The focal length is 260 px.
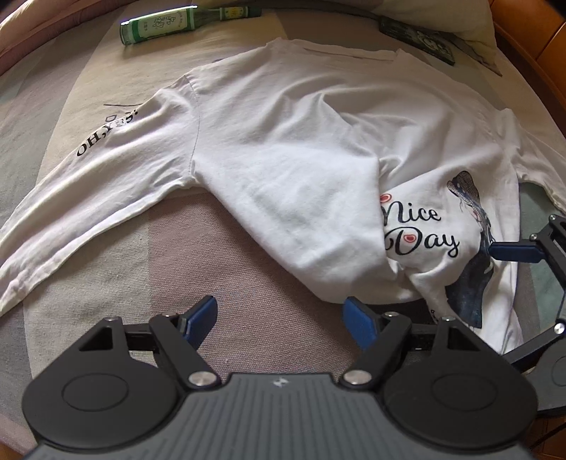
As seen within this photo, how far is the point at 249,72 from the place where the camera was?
0.889 feet

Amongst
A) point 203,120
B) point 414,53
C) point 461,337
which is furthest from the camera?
point 414,53

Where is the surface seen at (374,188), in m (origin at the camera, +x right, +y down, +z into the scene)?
(0.081, -0.044, 0.217)

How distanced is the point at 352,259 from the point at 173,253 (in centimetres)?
14.0

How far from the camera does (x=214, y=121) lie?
0.242 metres

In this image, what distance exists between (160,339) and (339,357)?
145 mm

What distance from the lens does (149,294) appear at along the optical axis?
0.617 ft

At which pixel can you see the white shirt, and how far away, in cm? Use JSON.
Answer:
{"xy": [283, 149], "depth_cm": 23.4}

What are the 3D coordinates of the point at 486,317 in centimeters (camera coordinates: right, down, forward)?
(20.9, 8.0, 19.6)

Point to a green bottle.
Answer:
(176, 21)

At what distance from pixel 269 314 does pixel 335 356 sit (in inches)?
2.38

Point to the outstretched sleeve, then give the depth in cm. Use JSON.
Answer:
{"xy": [81, 184], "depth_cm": 21.0}

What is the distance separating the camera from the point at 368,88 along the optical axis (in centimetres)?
27.1

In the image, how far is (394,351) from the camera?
0.248ft

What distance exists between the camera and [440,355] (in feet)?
0.213

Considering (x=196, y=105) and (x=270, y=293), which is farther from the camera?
(x=196, y=105)

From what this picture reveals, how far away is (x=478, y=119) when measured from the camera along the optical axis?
0.280m

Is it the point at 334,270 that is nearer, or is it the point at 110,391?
the point at 110,391

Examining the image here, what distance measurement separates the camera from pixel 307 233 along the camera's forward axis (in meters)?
0.205

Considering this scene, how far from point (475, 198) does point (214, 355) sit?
29.9 cm
